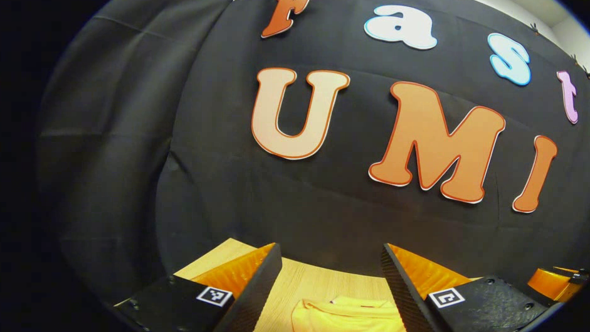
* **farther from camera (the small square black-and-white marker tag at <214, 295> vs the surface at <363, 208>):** The surface at <363, 208>
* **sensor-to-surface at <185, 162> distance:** 63.8 centimeters
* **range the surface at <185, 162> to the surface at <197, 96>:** 25.9 centimeters
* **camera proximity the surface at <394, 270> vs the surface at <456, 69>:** The surface at <394, 270>
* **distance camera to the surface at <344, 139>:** 50.5 centimeters
